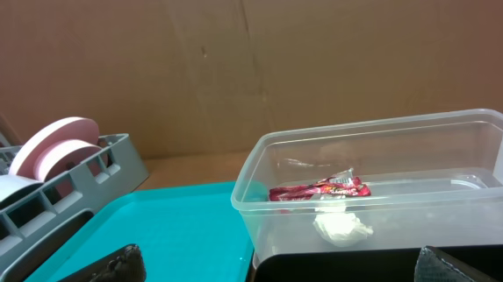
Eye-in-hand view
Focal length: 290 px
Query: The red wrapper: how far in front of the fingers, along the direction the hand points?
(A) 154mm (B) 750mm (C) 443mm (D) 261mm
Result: D
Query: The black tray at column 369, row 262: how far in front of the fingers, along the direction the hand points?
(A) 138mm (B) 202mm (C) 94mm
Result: A
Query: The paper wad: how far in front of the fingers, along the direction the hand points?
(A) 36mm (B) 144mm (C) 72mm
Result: B
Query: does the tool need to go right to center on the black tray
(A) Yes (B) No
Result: A
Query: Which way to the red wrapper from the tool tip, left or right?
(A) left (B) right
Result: B
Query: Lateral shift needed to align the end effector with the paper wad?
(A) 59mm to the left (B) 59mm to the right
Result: B
